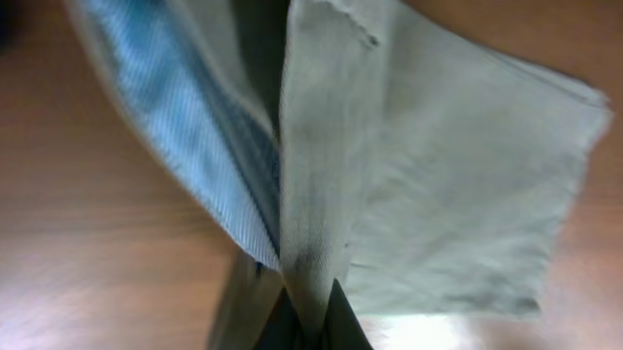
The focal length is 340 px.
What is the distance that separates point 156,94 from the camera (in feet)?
0.913

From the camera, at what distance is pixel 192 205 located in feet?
1.022

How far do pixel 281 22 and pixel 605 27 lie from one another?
340 mm

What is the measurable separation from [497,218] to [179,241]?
0.340m

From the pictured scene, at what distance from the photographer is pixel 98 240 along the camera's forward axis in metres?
0.303

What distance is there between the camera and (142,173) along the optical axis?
0.974ft

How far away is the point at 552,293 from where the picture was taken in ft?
1.402

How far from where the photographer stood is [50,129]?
0.904 ft

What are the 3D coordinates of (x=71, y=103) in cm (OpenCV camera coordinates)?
(-19.3, -5.8, 27.4)

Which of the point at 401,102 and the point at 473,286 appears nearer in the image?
the point at 401,102

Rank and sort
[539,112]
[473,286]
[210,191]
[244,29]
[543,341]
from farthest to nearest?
[543,341] > [473,286] > [539,112] > [210,191] > [244,29]

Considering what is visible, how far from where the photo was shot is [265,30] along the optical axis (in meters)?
0.282

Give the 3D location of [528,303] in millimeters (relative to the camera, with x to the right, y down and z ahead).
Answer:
(274, 163, 422)

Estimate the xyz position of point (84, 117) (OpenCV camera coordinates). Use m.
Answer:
(-0.185, -0.047, 0.278)

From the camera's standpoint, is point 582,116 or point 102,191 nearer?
point 102,191

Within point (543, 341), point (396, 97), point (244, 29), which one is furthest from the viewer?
point (543, 341)

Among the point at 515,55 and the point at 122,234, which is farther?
the point at 515,55

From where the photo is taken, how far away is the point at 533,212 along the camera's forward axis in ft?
1.273

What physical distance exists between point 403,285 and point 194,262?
22.5 centimetres

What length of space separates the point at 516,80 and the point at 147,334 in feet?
1.478

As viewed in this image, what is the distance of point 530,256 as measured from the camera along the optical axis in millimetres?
405

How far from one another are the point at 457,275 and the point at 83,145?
40.1cm

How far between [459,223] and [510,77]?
162mm
